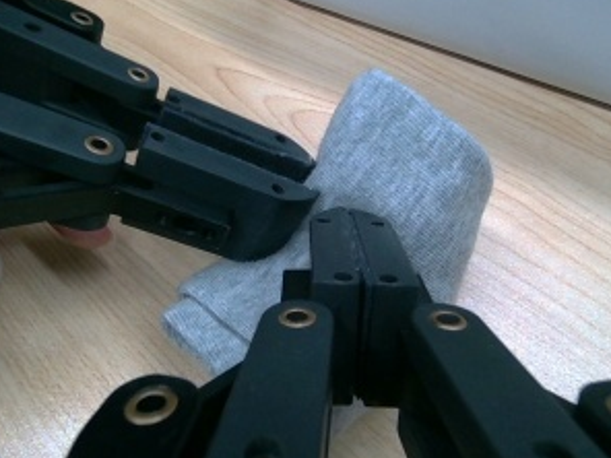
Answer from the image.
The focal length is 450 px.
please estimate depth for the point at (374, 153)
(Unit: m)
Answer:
Approximately 0.089 meters.
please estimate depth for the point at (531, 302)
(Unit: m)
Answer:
Approximately 0.122 meters.
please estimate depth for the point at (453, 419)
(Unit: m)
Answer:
Approximately 0.054 meters.
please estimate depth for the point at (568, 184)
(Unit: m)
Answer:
Approximately 0.142 meters.
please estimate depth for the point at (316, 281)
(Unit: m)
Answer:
Approximately 0.072 meters.
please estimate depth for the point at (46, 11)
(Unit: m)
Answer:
Approximately 0.112 meters.
